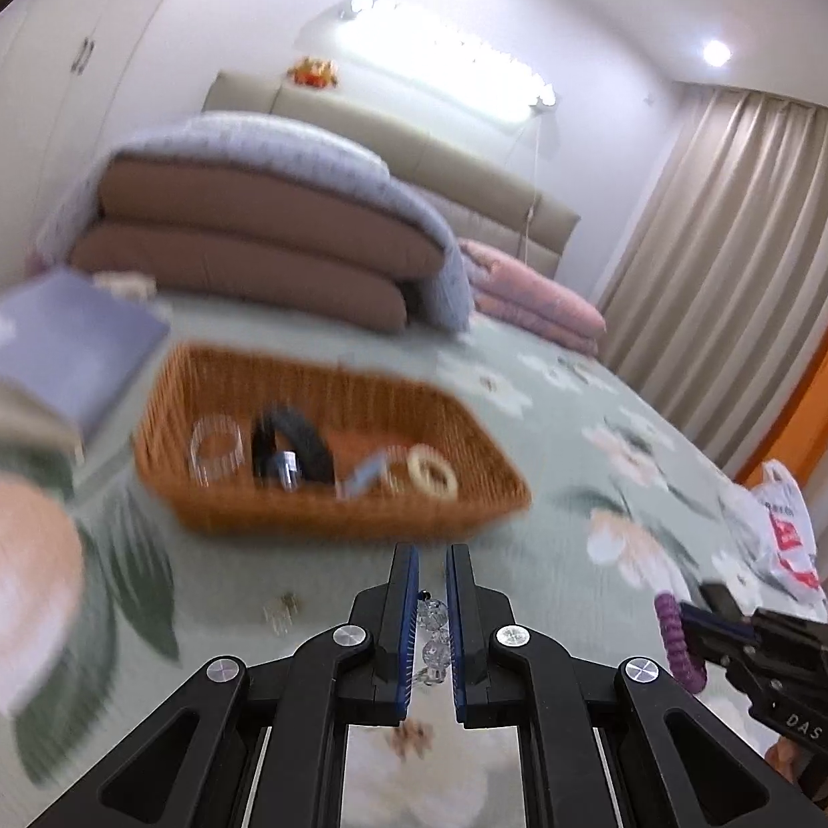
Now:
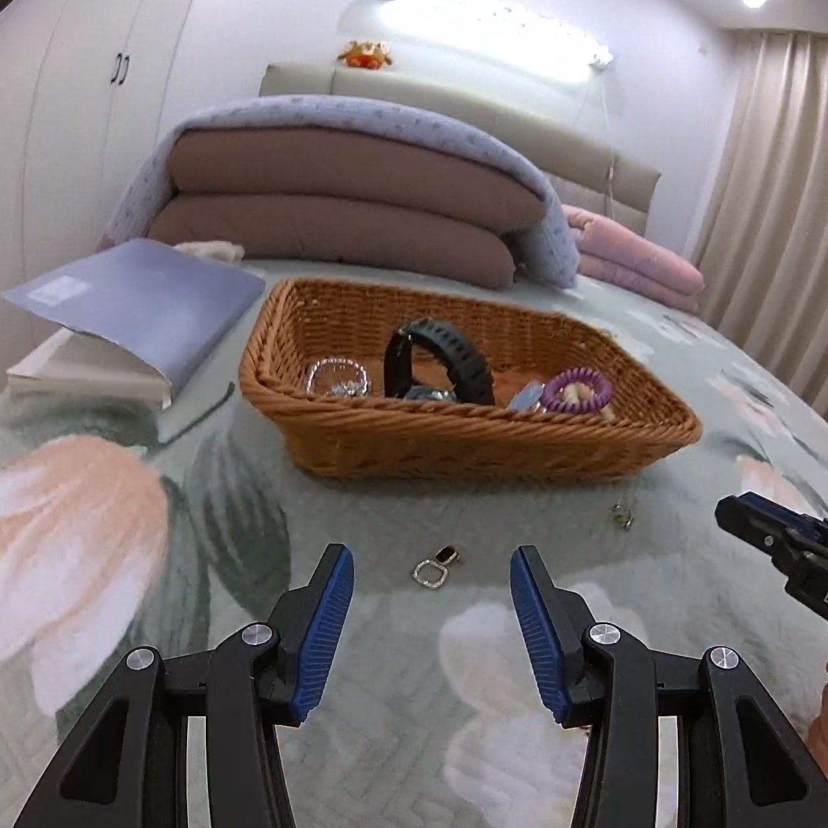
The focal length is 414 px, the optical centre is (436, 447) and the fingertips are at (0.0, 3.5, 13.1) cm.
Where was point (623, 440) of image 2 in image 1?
[446, 515]
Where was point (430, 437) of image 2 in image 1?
[277, 517]
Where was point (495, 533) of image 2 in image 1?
[334, 585]
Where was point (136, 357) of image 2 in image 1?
[52, 405]
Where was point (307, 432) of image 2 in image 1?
[184, 507]
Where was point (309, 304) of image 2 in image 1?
[200, 370]
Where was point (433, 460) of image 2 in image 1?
[284, 527]
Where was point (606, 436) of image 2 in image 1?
[429, 513]
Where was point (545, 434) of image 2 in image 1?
[368, 514]
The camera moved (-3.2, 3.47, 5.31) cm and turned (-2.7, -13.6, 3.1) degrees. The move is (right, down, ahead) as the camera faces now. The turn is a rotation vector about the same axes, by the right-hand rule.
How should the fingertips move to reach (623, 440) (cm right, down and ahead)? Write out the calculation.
Match in image 1: (446, 515)
Lens distortion: too large to triangulate
Depth ≈ 20.9 cm
Right of the camera ≈ 10.2 cm
Down from the camera ≈ -0.4 cm
From the fingertips = (right, down, depth) − fingertips = (10.2, -0.4, 20.9) − (0.0, 3.5, 13.1) = (10.2, -3.9, 7.8) cm
Would the fingertips close on that exact spot? no
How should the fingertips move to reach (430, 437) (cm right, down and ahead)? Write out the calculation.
Match in image 1: (277, 517)
Lens distortion: too large to triangulate
Depth ≈ 18.6 cm
Right of the camera = (x − centre x) × depth / focal length = (430 − 436) × 18.6 / 414 = -0.3 cm
Down from the camera = (y − centre y) × depth / focal length = (437 − 447) × 18.6 / 414 = -0.4 cm
From the fingertips = (right, down, depth) − fingertips = (-0.3, -0.4, 18.6) − (0.0, 3.5, 13.1) = (-0.3, -3.9, 5.5) cm
Would the fingertips close on that exact spot? no
